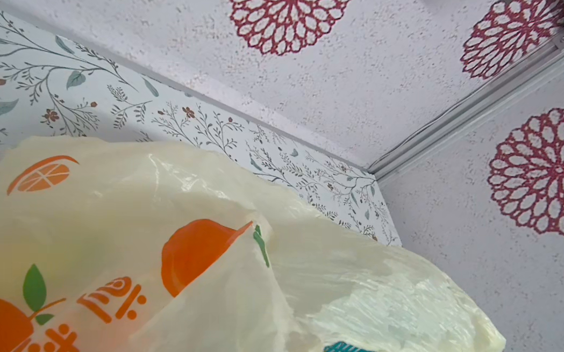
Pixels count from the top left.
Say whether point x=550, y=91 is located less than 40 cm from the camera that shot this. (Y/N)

N.

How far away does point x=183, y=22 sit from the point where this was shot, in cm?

48.8 cm.

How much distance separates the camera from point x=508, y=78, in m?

0.751 m.

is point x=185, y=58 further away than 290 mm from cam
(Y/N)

Y.

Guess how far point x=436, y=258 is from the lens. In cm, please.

78.3 cm.

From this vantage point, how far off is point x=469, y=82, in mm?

754 mm.

